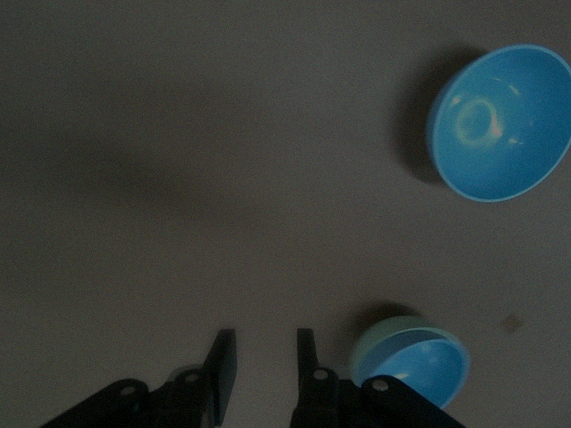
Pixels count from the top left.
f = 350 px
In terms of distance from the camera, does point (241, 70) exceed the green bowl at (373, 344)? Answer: No.
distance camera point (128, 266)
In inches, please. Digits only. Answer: 14.4
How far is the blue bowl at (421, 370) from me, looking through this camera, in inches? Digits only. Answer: 16.4
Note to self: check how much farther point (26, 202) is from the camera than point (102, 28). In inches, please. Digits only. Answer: 1.8
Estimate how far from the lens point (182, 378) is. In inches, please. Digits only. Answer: 4.6
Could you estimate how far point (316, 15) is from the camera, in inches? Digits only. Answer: 11.8
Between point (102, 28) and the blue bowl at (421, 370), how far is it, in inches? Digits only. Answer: 19.1
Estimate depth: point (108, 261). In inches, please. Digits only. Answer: 14.3
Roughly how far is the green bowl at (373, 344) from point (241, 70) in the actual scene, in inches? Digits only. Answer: 12.3
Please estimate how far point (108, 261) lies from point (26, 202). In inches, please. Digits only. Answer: 3.7
